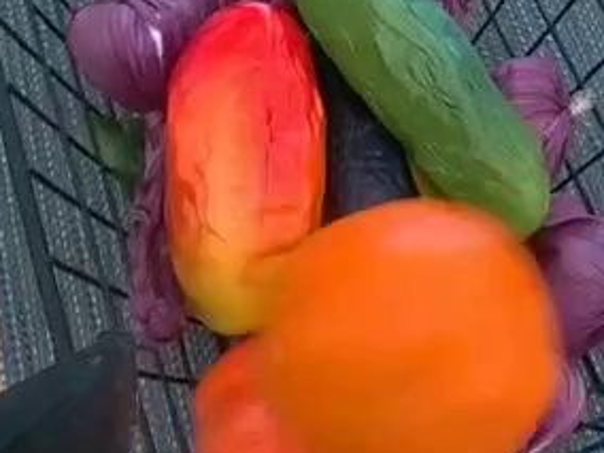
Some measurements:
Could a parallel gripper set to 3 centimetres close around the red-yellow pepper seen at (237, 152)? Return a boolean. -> false
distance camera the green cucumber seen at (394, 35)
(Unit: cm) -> 22.3
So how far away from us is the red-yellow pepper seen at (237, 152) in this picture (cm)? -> 23.1
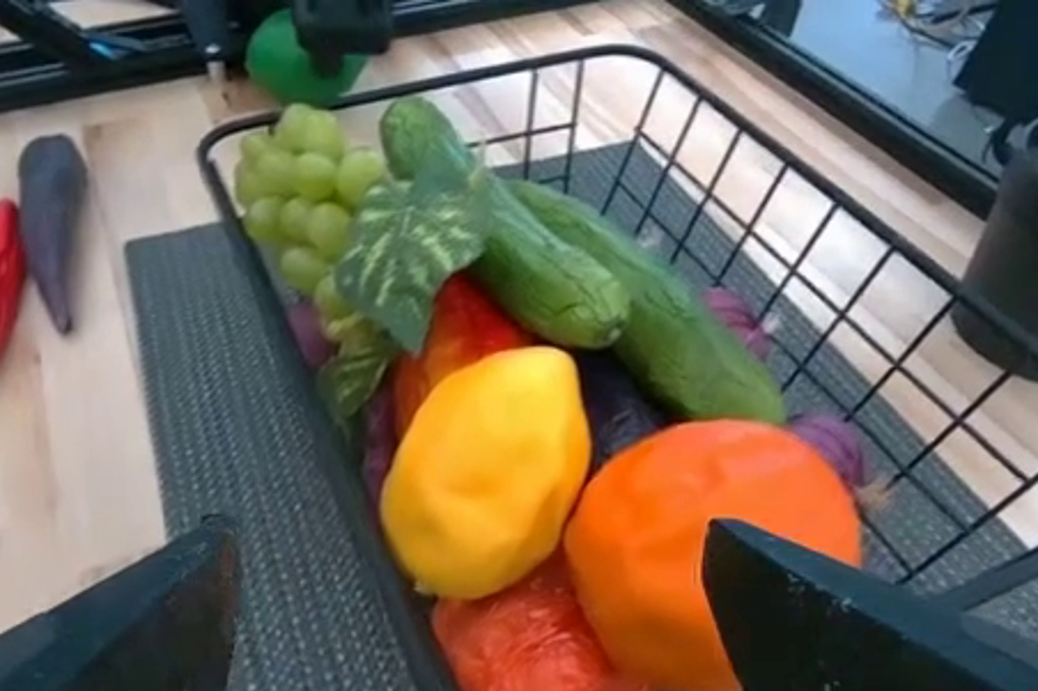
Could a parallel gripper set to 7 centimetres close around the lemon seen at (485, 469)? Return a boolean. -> true
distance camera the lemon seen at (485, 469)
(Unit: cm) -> 20.1
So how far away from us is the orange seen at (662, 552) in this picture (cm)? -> 18.1
